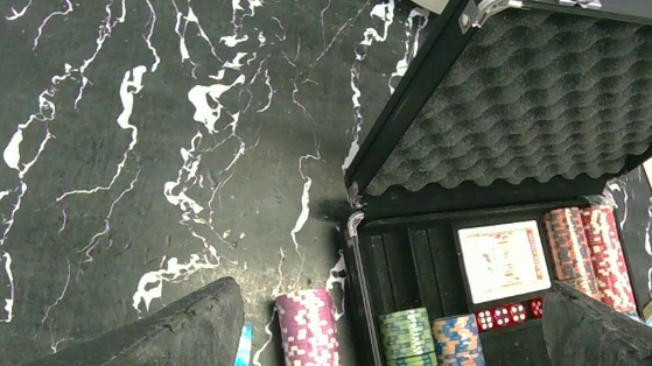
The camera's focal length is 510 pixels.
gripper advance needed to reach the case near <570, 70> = 19.6 centimeters
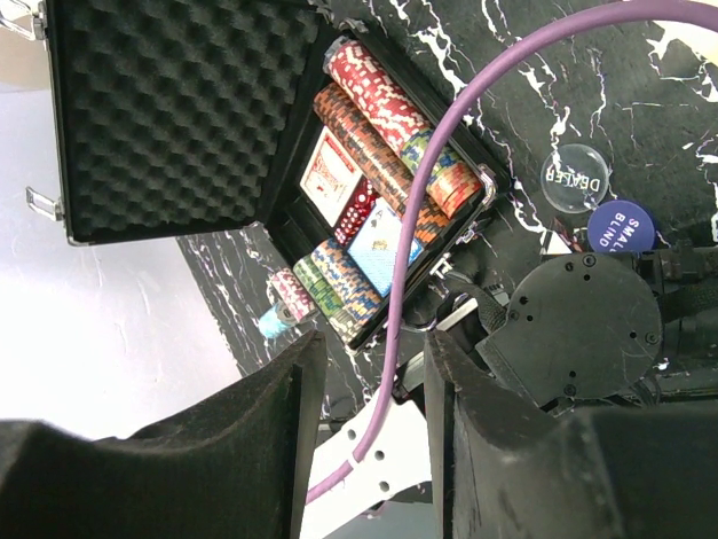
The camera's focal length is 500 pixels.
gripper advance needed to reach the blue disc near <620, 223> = 17.0 centimeters
